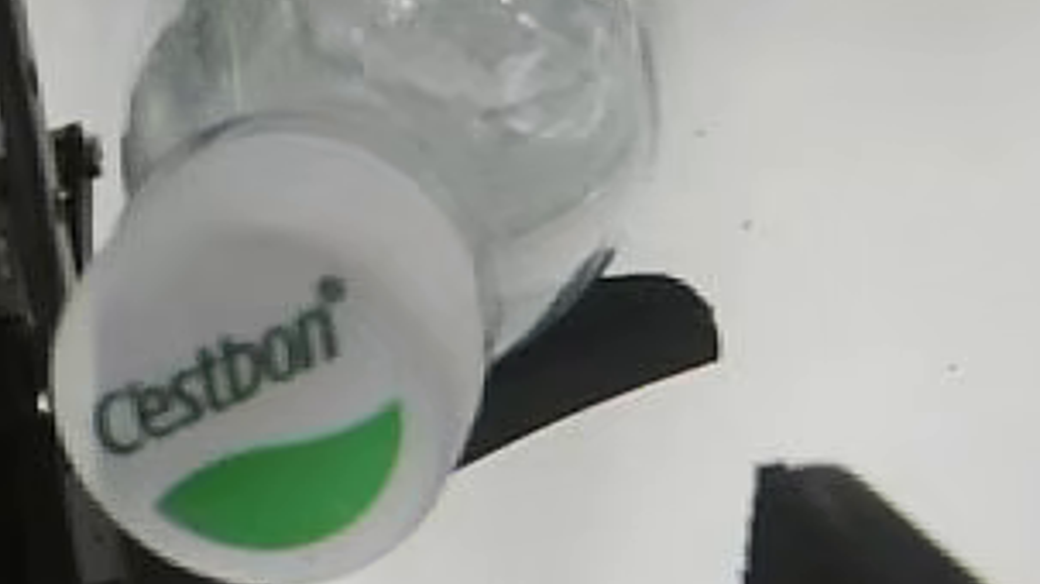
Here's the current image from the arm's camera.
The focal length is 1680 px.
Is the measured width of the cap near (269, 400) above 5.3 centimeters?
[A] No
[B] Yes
[A]
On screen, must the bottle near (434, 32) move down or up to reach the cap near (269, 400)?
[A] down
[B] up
[A]
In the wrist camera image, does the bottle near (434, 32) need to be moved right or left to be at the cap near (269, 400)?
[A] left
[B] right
[A]
